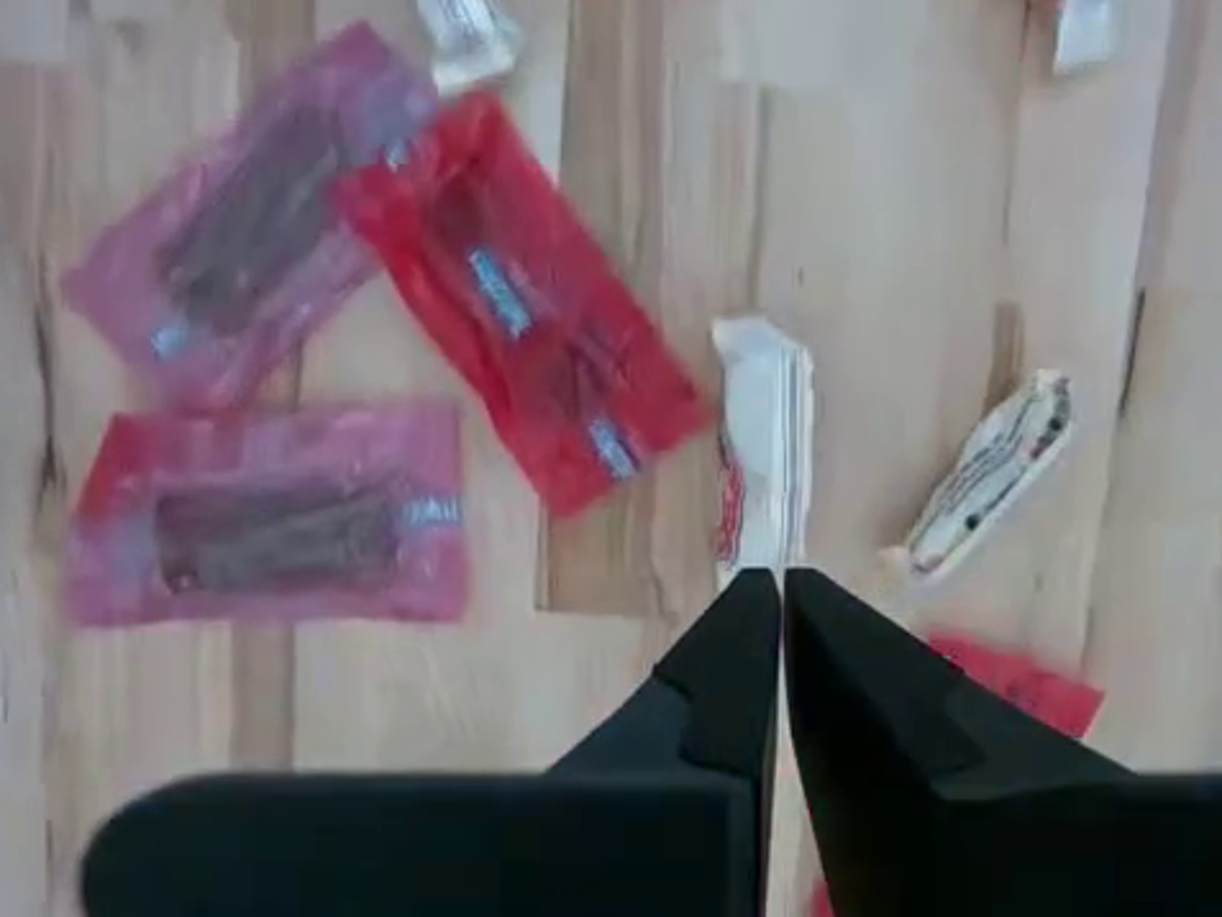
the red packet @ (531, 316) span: 4.5 inches
